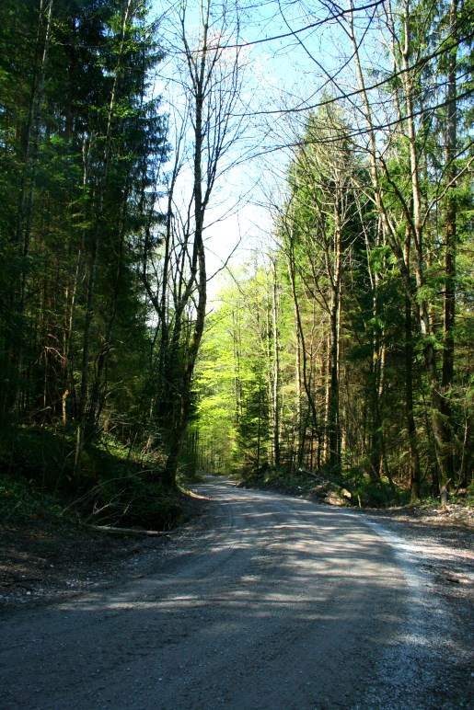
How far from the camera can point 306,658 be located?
3389 mm

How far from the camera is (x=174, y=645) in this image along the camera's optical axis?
3.54m

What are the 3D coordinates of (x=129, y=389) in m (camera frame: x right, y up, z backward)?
(-3.29, -1.06, -13.97)

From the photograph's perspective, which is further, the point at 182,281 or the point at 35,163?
the point at 182,281

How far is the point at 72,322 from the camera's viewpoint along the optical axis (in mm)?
11188

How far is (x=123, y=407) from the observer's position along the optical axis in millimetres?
14742

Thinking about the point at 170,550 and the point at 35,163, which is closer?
the point at 170,550

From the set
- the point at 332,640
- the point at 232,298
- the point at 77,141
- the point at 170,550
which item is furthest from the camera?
the point at 232,298

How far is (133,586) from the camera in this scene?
5.25m

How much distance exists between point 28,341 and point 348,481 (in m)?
12.7

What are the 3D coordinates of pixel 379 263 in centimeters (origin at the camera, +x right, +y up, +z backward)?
(468, 301, -1499)

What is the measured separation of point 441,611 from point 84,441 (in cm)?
784

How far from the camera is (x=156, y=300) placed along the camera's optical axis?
14.6 metres

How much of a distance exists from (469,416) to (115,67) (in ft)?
42.9

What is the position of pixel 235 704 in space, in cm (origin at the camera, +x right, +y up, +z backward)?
(-1, -212, -277)

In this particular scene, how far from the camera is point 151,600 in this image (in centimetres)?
468

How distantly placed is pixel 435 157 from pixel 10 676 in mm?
16168

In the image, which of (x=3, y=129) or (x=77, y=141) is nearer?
(x=3, y=129)

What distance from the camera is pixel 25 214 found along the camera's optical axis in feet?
33.1

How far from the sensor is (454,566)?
6266mm

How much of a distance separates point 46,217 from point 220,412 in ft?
83.0

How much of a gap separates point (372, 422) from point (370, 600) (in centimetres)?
1232

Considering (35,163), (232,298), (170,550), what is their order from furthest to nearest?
(232,298) → (35,163) → (170,550)
